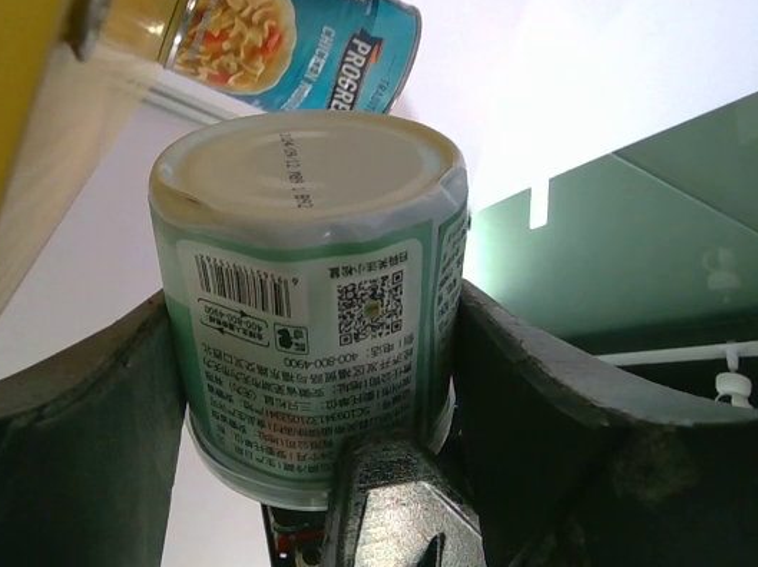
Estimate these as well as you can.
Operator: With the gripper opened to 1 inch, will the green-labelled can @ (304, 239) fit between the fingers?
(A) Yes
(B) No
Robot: (B)
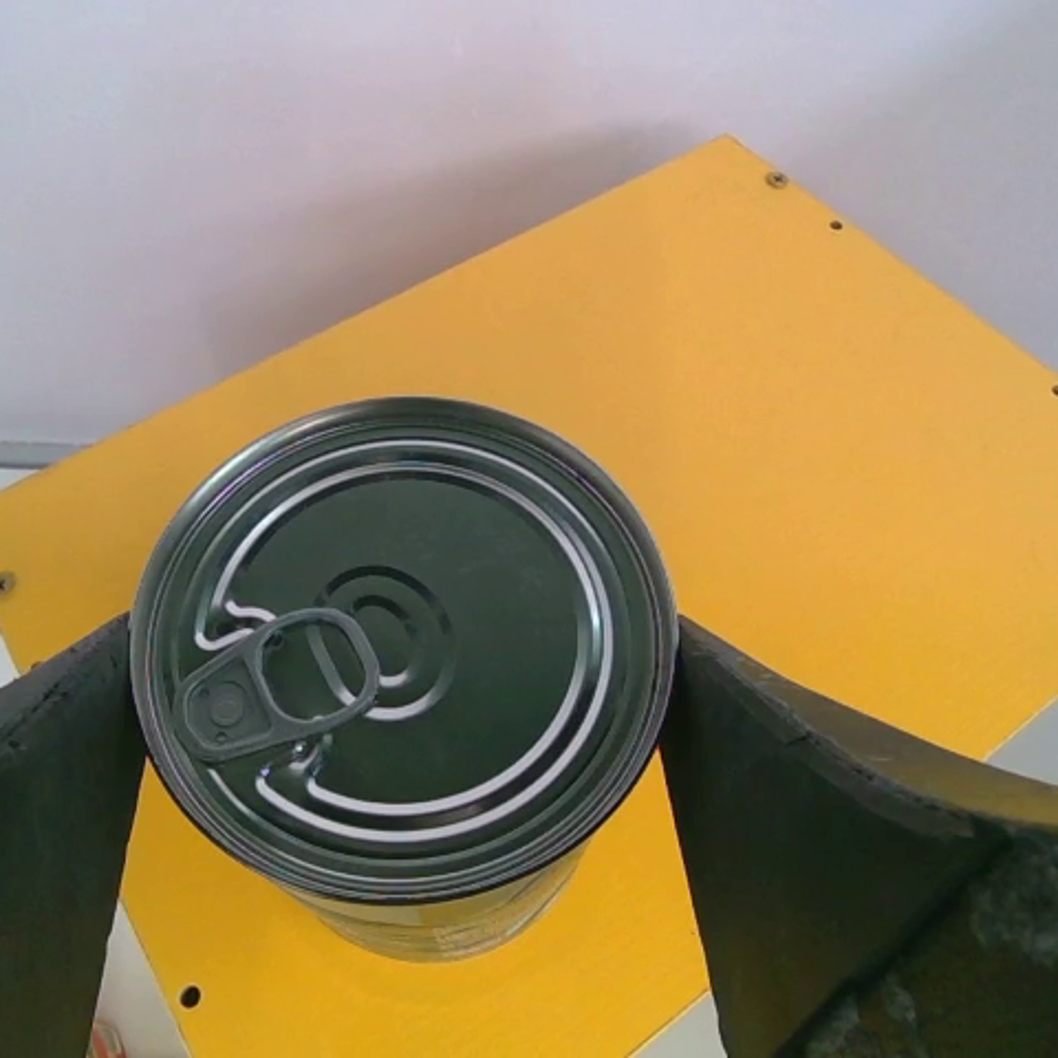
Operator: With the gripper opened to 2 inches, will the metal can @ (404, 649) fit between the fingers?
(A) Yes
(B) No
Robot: (B)
